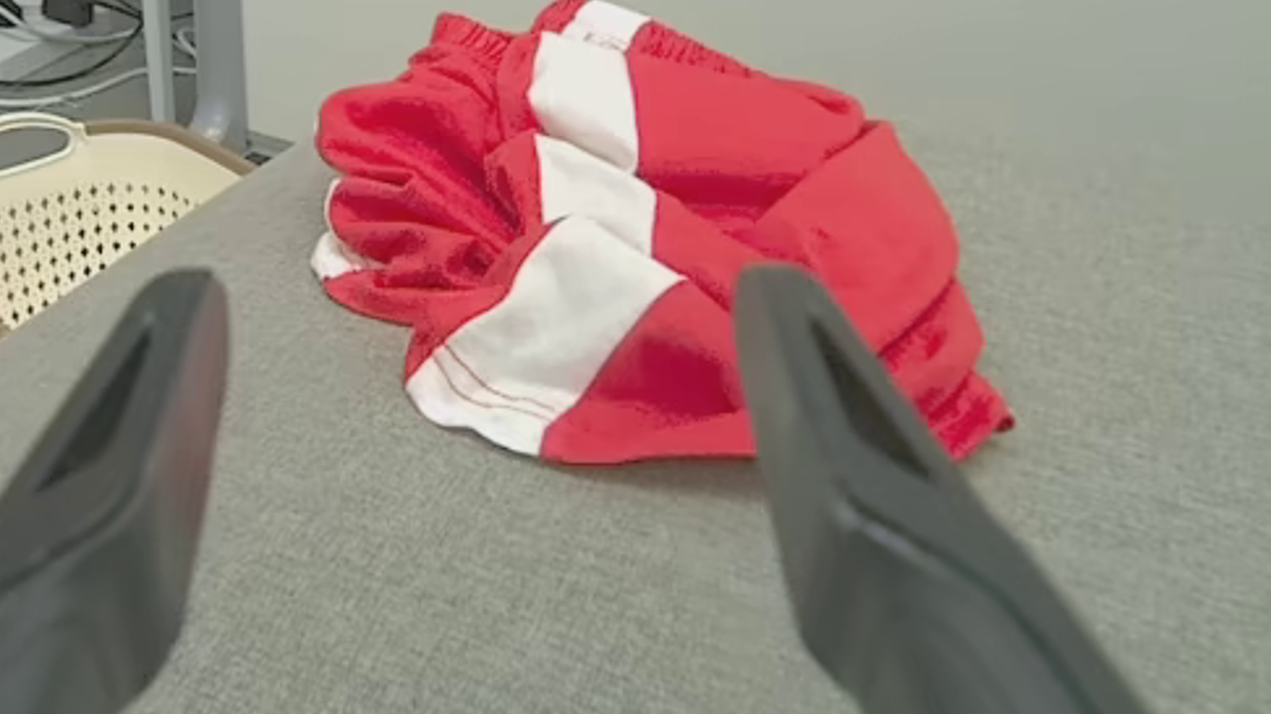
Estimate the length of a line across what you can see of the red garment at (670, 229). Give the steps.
Real span ≈ 18.1 cm
Edge pixels: (325, 235), (950, 225)
Span in pixels = √((950 − 325)² + (235 − 225)²) = 625 px
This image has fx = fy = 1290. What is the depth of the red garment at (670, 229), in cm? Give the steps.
Distance from the camera = focal length × real span ÷ span in pixels = 1290 × 18.1 ÷ 625 = 37.4 cm
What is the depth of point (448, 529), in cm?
29.1
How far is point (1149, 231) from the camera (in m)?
0.417
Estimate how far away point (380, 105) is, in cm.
41.4
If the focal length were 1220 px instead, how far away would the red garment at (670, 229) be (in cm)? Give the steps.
Distance from the camera = focal length × real span ÷ span in pixels = 1220 × 18.1 ÷ 625 = 35.3 cm
